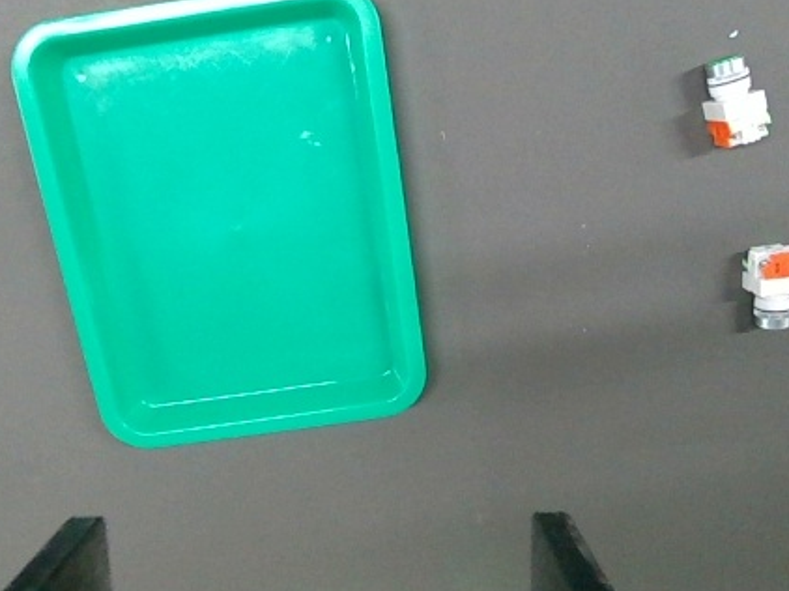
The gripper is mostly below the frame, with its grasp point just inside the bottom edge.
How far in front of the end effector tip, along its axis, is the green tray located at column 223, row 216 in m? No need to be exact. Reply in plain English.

Along the tool axis, the green tray sits beyond the tool tip by 0.41 metres.

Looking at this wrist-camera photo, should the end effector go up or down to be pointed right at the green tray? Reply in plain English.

To face the green tray head-on, the arm should shift in its camera frame up.

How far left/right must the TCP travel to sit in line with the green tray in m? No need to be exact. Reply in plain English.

Measured left/right from the fingertips, the green tray sits 0.10 metres left.

